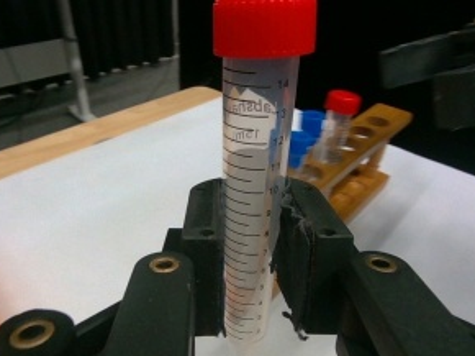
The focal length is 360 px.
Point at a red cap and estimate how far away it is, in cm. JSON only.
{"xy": [264, 28], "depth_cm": 5.9}
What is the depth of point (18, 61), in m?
1.541
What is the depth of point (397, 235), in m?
0.329
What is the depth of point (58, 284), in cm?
26.9
